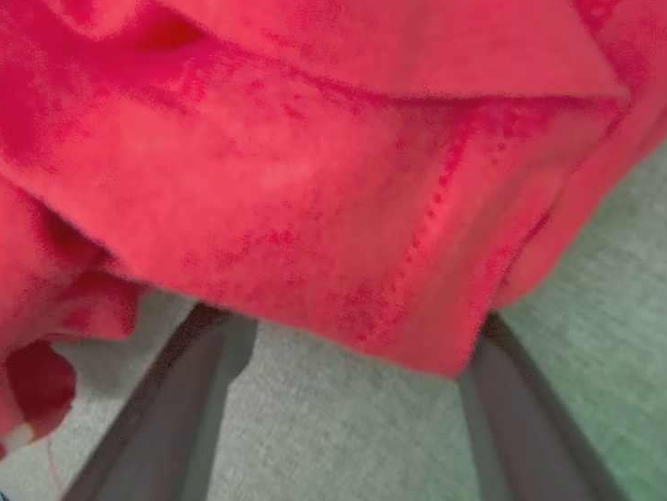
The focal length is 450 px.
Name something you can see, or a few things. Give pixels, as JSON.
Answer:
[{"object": "red fabric", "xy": [301, 150]}]

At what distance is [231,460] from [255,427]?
13 millimetres

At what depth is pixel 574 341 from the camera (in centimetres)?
8.0

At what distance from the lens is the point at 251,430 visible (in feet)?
0.349

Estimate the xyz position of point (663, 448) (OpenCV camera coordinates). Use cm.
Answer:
(6.0, 3.6, 8.0)

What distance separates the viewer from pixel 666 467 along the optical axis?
0.081 m

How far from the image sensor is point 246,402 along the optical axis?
105 millimetres

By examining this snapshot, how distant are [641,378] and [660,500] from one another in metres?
0.025

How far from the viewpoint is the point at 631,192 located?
0.073 metres

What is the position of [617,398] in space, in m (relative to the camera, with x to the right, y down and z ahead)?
(0.052, 0.027, 0.080)

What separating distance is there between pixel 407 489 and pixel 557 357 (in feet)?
0.142

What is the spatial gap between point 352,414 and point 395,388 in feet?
0.039

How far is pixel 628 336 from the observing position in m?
0.078

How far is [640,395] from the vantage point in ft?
0.260

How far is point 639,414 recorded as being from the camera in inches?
3.15
